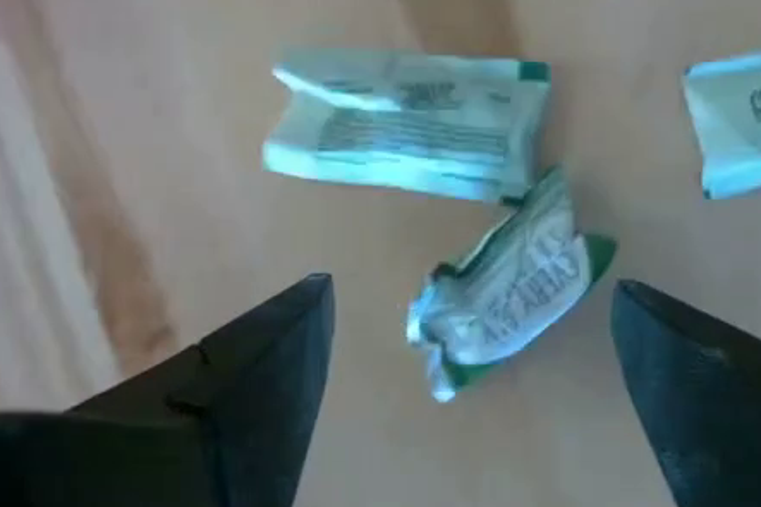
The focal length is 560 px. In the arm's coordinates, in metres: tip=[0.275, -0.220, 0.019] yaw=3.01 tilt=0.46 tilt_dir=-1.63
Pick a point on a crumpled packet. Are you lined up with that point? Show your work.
Crumpled packet: pixel (512, 284)
Where the gripper would land: (480, 305)
Error right in the picture ≈ 0.008 m
Error up in the picture ≈ 0.004 m
Picture right, in the arm's axes = (cos(yaw), sin(yaw)) = (cos(3.01), sin(3.01)) = (-0.991, 0.131)
Picture up, in the arm's axes = (-sin(yaw), cos(yaw)) = (-0.131, -0.991)
Move = error right × picture right + error up × picture up = 0.008 × (-0.991, 0.131) + 0.004 × (-0.131, -0.991) = (-0.008, -0.003) m
Goal = tip + move = (0.275, -0.220) + (-0.008, -0.003) = (0.267, -0.223) m
Length of the move = √((-0.008)² + (-0.003)²) = 0.009 m
Lined up (within 0.02 m)? 0.009 < 0.02, so yes
